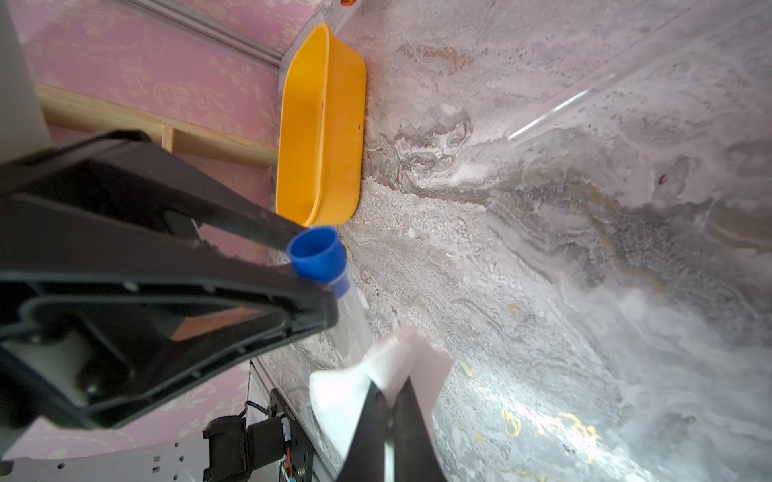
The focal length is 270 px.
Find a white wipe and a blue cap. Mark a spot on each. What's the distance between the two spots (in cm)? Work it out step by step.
White wipe: pixel (403, 357), depth ≈ 8.6 cm
Blue cap: pixel (317, 263), depth ≈ 7.6 cm
Difference in the image plane ≈ 3.8 cm
Depth difference = 8.6 - 7.6 = 1.0 cm
Total distance = √(difference in the image plane² + depth difference²) = √(3.8² + 1.0²) = 3.9 cm
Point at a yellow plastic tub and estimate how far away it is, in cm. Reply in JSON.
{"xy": [331, 101], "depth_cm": 31.6}
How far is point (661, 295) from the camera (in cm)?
13.7
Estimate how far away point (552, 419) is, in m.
0.172
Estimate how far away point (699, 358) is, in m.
0.126
